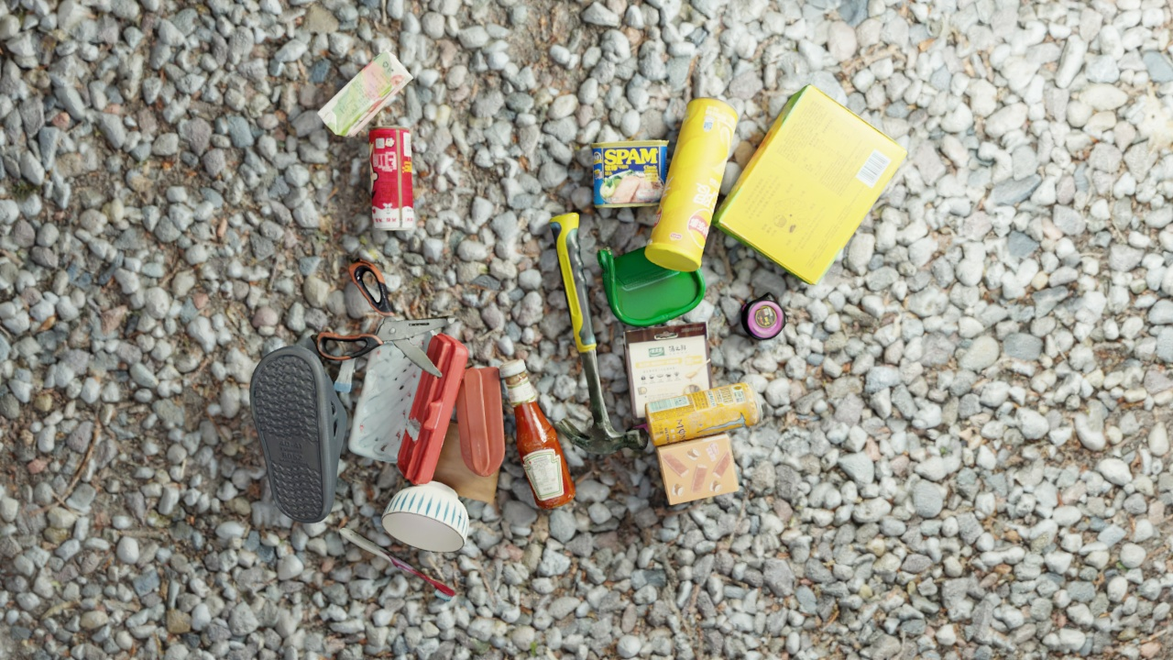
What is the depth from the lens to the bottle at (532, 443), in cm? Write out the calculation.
Edges: (509, 361), (560, 506)
Physical span across the view: about 20.9 cm
Span in pixels = sqrt((560 - 509)^2 + (506 - 361)^2) = 154 px
Focal length: about 840 px
Depth = focal length * physical span / span in pixels = 840 * 20.9 / 154 = 114.0 cm
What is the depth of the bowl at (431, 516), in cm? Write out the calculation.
Edges: (381, 516), (468, 516)
Physical span across the view: about 11.8 cm
Span in pixels = 468 - 381 = 87 px
Depth = focal length * physical span / span in pixels = 840 * 11.8 / 87 = 113.9 cm
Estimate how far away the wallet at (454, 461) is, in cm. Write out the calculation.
Edges: (455, 422), (437, 481)
Physical span across the view: about 8.7 cm
Span in pixels = sqrt((455 - 437)^2 + (481 - 422)^2) = 62 px
Depth = focal length * physical span / span in pixels = 840 * 8.7 / 62 = 117.9 cm
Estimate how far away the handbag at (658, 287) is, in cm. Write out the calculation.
Edges: (603, 287), (705, 287)
Physical span across the view: about 13.5 cm
Span in pixels = 705 - 603 = 102 px
Depth = focal length * physical span / span in pixels = 840 * 13.5 / 102 = 111.2 cm
